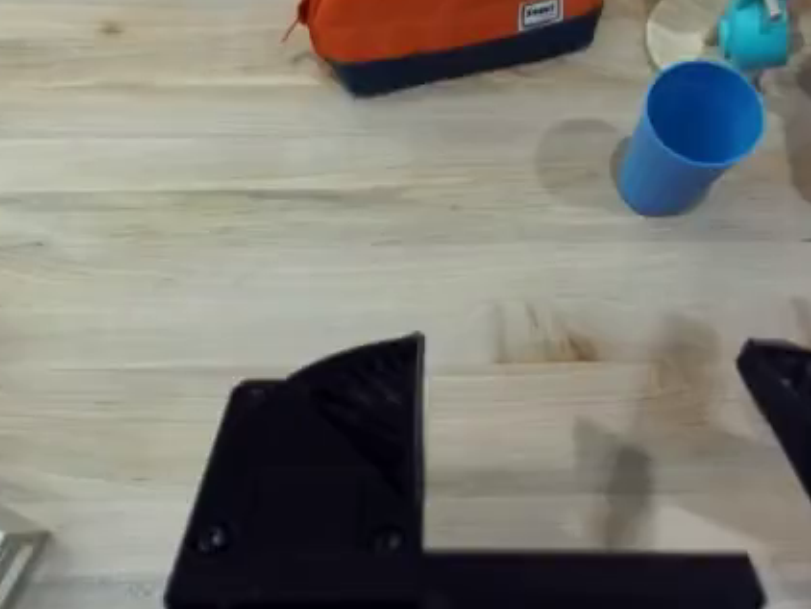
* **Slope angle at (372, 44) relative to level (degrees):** 65
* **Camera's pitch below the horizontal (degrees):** 73
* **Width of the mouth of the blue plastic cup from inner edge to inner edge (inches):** 2.8
